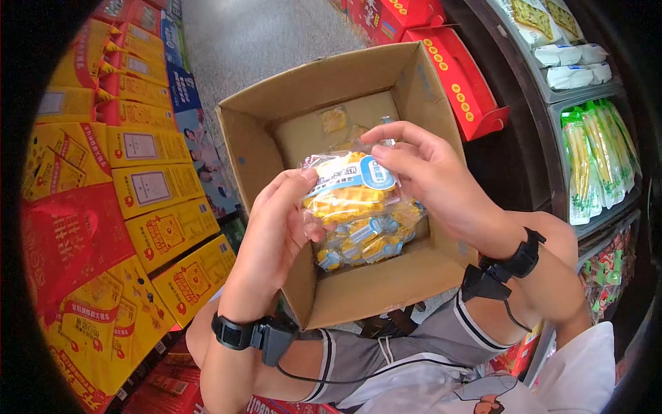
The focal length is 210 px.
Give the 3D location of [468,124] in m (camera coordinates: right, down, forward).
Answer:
(0.272, -0.198, 0.371)

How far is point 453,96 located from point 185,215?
2.184 feet

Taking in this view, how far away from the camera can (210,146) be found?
624 mm

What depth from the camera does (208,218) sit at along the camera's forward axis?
49.8 cm

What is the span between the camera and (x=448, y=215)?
0.166m

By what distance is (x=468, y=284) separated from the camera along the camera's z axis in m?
0.193

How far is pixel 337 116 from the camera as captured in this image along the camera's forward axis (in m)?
0.607

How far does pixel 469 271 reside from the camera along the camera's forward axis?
202 mm

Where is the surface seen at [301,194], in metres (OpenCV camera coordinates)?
(-0.038, -0.019, 0.187)

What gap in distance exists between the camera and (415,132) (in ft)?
0.627

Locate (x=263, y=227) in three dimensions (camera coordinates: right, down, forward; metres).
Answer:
(-0.068, 0.010, 0.171)

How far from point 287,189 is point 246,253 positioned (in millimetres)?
69

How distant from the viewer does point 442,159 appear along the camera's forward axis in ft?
0.569

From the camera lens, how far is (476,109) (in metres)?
0.357
